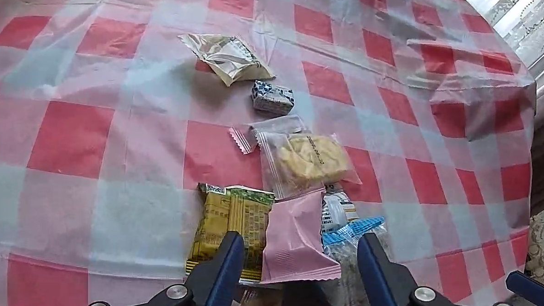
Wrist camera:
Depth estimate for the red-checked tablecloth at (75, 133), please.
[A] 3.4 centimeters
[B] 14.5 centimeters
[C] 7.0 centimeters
B
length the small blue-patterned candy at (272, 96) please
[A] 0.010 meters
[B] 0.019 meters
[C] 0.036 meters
C
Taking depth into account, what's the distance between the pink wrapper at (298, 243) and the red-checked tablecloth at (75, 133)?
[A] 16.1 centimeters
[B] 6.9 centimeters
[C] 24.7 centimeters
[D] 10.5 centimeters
A
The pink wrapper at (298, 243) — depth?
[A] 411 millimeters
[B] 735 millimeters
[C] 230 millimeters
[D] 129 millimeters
D
